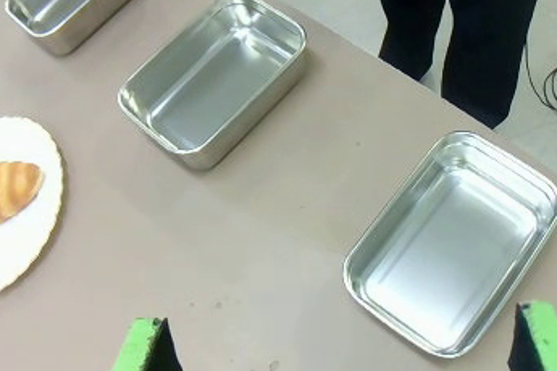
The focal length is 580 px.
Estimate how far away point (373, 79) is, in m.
0.61
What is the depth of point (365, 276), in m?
0.52
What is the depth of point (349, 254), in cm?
49.0
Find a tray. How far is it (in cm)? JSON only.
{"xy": [439, 262], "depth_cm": 52.4}
